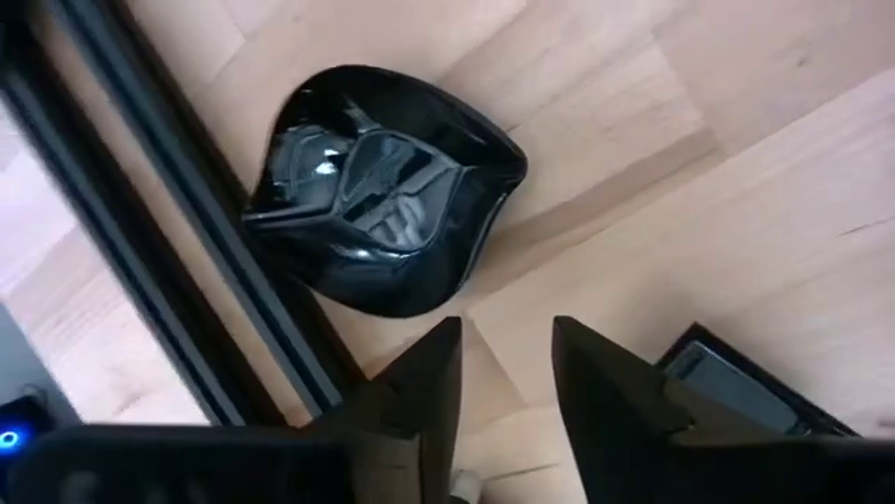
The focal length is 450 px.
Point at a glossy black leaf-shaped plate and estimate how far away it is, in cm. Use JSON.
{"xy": [385, 189], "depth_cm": 14.9}
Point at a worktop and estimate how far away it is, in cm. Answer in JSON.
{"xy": [726, 168], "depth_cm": 14.8}
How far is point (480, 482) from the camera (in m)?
0.20
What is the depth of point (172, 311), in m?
0.21
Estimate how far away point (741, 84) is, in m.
0.14
